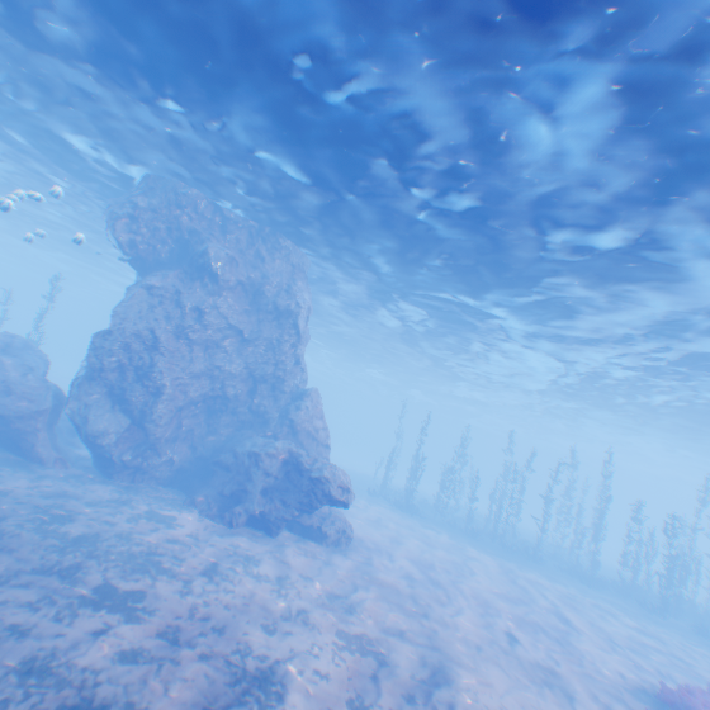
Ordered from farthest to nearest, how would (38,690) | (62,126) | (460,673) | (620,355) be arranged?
(620,355) > (62,126) > (460,673) > (38,690)

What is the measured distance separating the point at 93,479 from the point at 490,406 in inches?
1920

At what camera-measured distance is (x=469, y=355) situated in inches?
1274

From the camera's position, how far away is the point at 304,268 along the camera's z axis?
863 inches

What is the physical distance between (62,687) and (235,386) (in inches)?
511

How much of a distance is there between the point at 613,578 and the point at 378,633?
24556 mm

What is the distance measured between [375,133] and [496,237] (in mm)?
6020

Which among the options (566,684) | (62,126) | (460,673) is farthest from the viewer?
(62,126)

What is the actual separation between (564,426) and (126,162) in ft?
174

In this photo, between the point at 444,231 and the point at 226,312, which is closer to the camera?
the point at 444,231

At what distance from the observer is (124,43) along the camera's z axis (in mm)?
10967

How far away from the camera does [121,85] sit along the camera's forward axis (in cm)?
1278

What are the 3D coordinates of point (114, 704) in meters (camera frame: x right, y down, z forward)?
(-3.43, 4.96, 5.81)

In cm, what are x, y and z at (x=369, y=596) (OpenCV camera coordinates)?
(42, 731, 1249)

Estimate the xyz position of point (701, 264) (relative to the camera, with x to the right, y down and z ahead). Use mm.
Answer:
(10783, -2843, 12833)

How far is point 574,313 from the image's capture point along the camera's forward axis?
62.5 ft

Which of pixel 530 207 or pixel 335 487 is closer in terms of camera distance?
pixel 530 207

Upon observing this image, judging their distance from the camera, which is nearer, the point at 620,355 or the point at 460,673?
the point at 460,673

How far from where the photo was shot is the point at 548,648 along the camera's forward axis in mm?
13160

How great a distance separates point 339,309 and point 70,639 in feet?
85.3

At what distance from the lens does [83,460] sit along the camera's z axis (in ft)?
53.7

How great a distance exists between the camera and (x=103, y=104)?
14.1m

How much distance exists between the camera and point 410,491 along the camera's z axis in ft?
101
